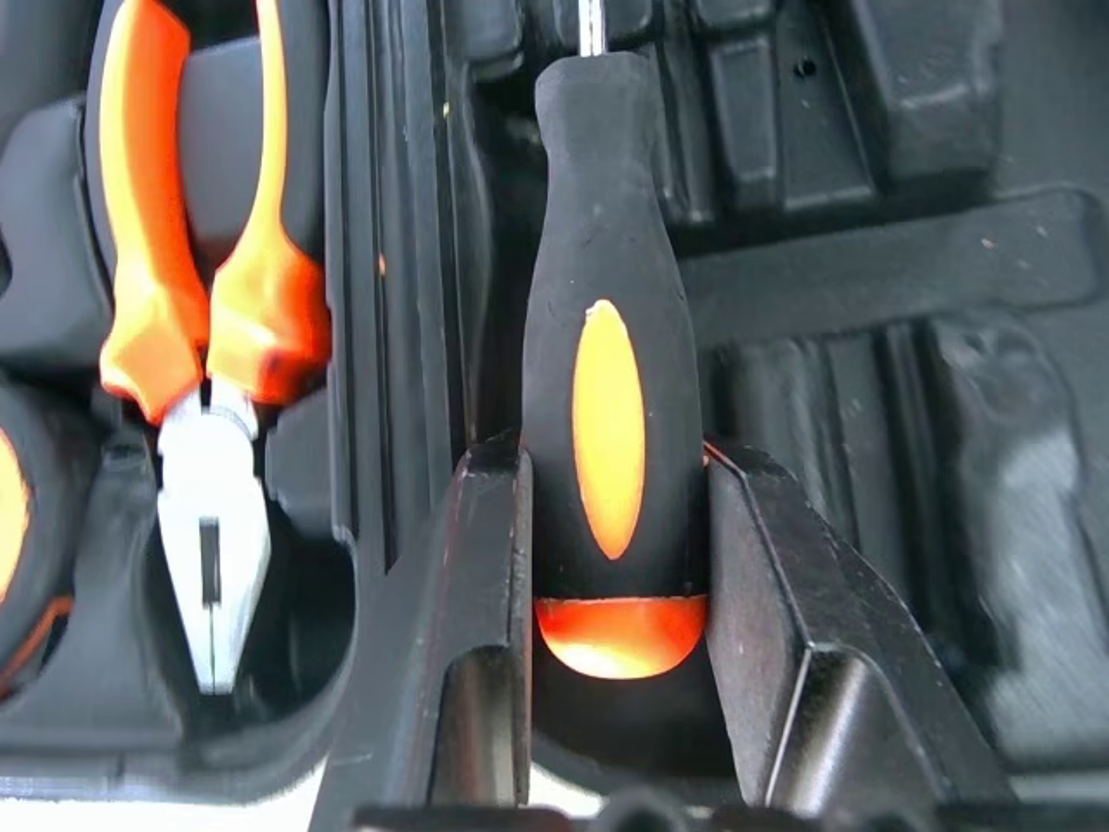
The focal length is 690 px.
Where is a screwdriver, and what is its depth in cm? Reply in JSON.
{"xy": [607, 347], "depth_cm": 8.1}
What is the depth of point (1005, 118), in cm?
10.1
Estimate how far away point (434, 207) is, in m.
0.106
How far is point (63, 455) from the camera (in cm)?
12.3
